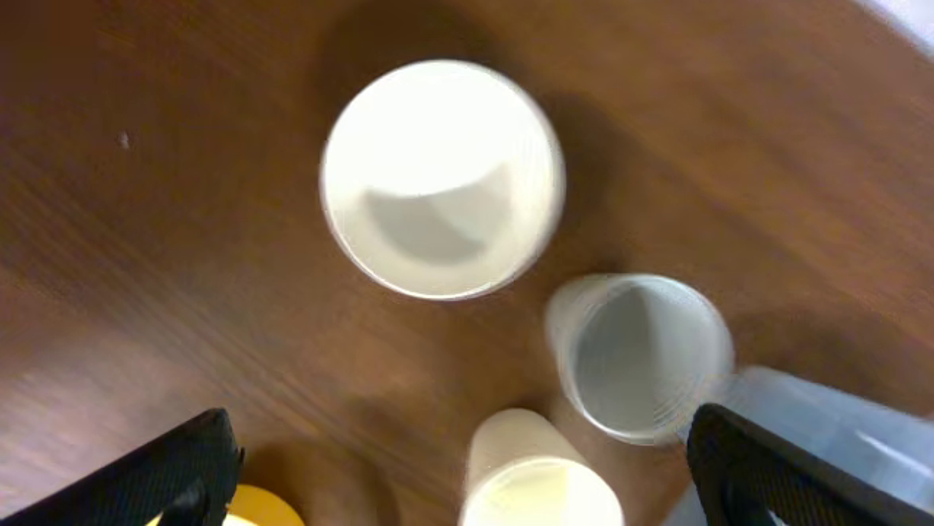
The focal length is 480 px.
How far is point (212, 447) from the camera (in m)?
0.087
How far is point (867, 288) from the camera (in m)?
0.304
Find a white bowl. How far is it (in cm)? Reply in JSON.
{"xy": [442, 167], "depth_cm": 27.9}
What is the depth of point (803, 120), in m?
0.289
